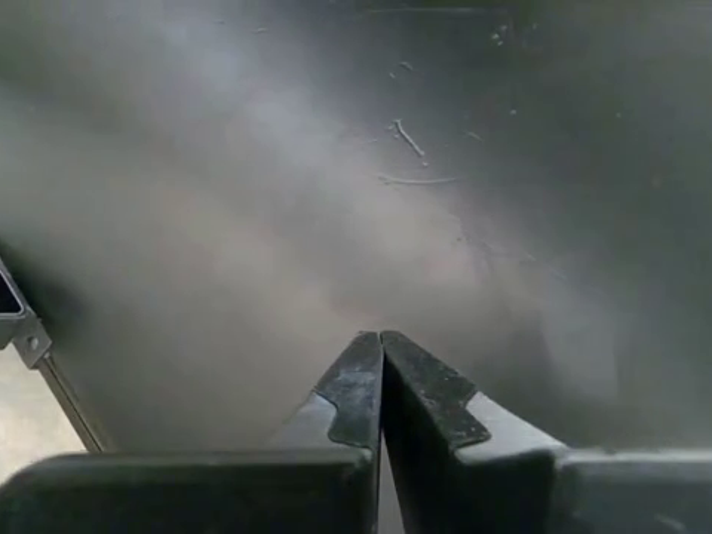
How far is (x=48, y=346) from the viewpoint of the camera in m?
0.283

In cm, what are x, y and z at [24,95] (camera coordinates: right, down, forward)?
(-22.7, -11.7, 32.1)

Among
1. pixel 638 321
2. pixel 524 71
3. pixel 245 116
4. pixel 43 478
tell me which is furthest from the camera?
pixel 245 116

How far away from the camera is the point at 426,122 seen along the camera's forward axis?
0.230 meters

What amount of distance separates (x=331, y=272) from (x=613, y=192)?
127 millimetres

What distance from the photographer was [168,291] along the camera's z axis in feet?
0.865

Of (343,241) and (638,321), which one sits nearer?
(638,321)

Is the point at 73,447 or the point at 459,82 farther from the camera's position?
the point at 73,447

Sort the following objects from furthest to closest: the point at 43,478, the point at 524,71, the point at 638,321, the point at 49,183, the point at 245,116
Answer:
the point at 49,183, the point at 245,116, the point at 524,71, the point at 638,321, the point at 43,478

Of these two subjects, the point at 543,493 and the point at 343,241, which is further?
the point at 343,241

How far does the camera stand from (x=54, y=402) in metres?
0.280

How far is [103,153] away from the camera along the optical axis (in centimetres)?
29.1

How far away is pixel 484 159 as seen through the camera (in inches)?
8.65

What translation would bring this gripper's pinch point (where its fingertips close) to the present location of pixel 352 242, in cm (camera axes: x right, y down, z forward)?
(-0.9, -3.1, 12.5)

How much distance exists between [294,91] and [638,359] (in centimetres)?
20.2

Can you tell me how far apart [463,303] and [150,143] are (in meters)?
0.201

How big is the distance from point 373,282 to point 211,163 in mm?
114

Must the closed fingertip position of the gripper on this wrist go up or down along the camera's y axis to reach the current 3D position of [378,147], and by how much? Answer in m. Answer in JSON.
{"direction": "up", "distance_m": 0.077}

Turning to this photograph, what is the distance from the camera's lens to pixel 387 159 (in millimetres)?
234

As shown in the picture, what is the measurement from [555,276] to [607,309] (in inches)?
0.92

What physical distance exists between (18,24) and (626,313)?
0.419 m

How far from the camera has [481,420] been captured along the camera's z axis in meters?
0.067

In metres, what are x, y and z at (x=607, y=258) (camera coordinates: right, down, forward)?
(0.102, -0.003, 0.201)

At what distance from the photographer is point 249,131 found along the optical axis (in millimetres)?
259

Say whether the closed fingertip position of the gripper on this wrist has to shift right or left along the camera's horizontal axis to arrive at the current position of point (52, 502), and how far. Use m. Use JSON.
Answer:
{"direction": "left", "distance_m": 0.029}

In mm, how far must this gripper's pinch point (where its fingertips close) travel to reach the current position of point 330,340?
126

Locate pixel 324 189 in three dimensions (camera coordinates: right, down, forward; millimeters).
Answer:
(-16, -39, 242)
